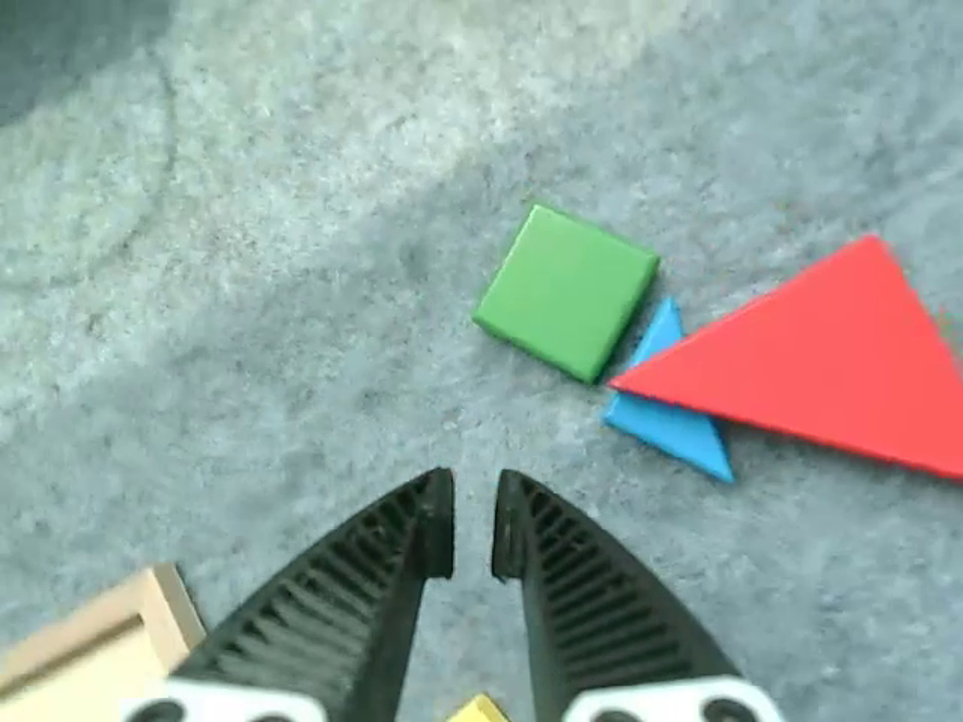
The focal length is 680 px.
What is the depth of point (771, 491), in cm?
16.2
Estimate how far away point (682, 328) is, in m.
0.167
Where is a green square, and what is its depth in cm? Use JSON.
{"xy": [568, 291], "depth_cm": 17.0}
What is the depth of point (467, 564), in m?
0.180
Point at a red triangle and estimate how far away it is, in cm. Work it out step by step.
Location: (813, 370)
Edge pixels: (785, 432), (833, 255)
Apparent size = √((833 - 785)² + (432 - 255)²) = 183 px
Physical size ≈ 4.2 cm
Distance from the camera = focal length × physical size / apparent size = 680 × 4.2 / 183 = 15.6 cm
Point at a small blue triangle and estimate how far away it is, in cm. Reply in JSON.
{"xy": [671, 409], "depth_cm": 16.1}
